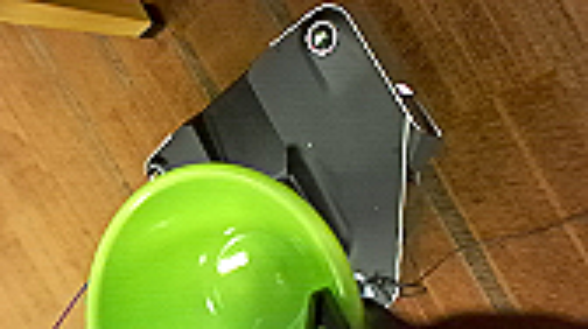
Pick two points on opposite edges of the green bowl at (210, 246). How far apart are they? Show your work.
Real span ≈ 10.6 cm
Opposite edges: (99, 246), (341, 246)
Span in pixels = 341 - 99 = 242 px
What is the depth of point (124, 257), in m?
0.144
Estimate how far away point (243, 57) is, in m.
0.935
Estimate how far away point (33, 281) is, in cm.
198.0
